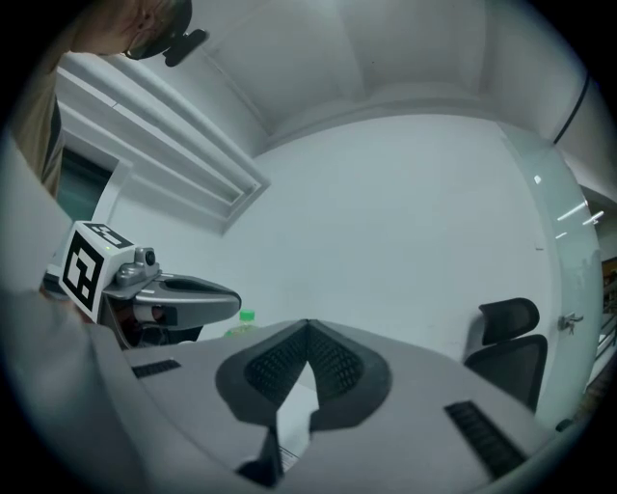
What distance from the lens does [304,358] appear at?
0.324 ft

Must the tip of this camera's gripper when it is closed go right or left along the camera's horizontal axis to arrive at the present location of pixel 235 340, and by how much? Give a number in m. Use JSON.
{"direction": "left", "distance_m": 0.035}

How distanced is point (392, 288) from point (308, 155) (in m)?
1.075

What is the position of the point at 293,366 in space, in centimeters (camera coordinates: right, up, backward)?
(-1.1, -8.4, -8.6)

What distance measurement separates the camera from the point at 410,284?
0.553 metres

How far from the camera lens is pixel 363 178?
77.5 cm

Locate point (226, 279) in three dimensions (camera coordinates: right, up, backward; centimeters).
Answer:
(-66.7, -25.5, -105.1)

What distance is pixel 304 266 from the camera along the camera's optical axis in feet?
2.597

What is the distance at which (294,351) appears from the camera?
0.089 metres

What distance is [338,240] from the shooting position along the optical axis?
744 mm

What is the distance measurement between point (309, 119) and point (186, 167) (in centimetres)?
142.8

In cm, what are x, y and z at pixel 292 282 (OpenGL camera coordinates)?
(-9.6, -19.6, -79.7)

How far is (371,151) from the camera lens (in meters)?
0.799

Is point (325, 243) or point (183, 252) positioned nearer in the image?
point (325, 243)

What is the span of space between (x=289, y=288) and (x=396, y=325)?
56.5 centimetres

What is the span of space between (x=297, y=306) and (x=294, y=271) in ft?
0.629

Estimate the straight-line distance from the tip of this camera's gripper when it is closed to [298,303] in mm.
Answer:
691

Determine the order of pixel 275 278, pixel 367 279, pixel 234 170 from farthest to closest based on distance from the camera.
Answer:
pixel 234 170 → pixel 275 278 → pixel 367 279

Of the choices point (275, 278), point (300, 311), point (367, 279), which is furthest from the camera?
point (275, 278)

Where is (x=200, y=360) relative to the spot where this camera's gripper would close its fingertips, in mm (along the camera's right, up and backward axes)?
(-38, 6, 64)

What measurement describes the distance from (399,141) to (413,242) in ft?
2.282

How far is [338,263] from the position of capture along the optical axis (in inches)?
28.05

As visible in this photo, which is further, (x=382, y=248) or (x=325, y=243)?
(x=325, y=243)

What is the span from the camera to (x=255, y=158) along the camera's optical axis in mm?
1368

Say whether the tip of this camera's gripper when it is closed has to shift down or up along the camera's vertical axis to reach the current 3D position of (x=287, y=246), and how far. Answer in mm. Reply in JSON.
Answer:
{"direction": "up", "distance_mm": 58}

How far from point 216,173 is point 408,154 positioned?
4.818 feet
